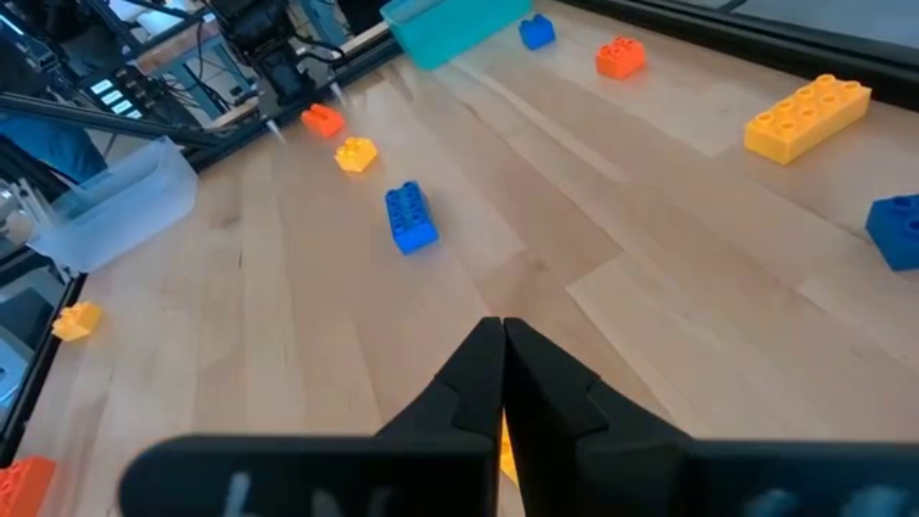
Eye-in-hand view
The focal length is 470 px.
Q: Is the yellow block at 827,105 leftward or rightward of the gripper?
A: That's right.
Q: In the wrist view, how should the gripper be shifted to sit in line with the orange-red block at 621,56?
A: Correction is 0.139 m right and 0.077 m up.
Q: Which way should the end effector shift to line up with the blue block at 892,224, left or right?
A: The blue block at 892,224? right.
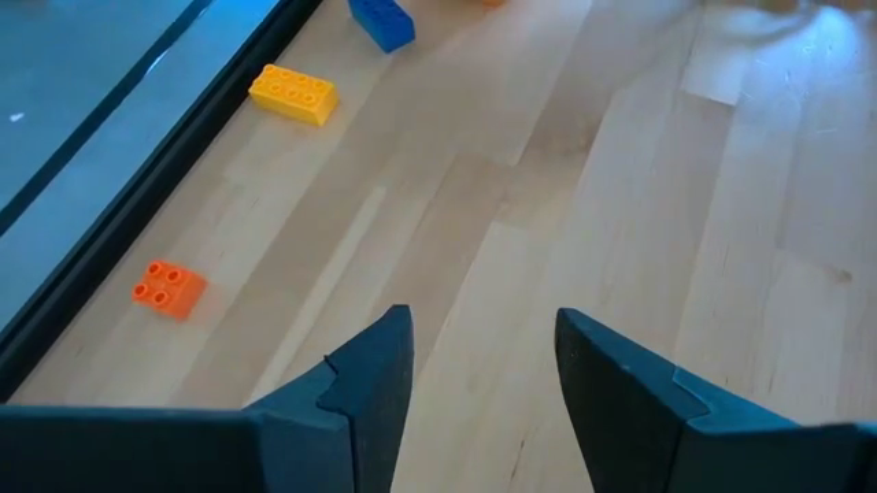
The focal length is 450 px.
Q: Is the orange-red block at 169,289 leftward or rightward of the gripper?
A: That's left.
Q: In the wrist view, how should the gripper be shifted to sit in line with the yellow block at 291,93?
A: Correction is 0.135 m left and 0.053 m up.
